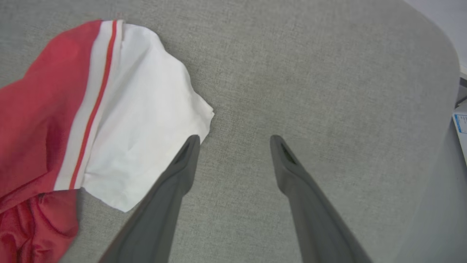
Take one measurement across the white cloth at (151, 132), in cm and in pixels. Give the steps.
Physical size: about 14.1 cm
Edge pixels: (133, 206), (171, 55)
Apparent size = sqrt((171 - 133)^2 + (206 - 55)^2) = 156 px
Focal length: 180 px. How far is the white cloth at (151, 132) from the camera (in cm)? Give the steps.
Depth = focal length * physical size / apparent size = 180 * 14.1 / 156 = 16.3 cm
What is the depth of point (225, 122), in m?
0.17
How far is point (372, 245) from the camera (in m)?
0.20
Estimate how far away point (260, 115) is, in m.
0.17
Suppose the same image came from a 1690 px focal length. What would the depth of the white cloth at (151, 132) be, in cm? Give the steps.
Depth = focal length * physical size / apparent size = 1690 * 14.1 / 156 = 152.8 cm
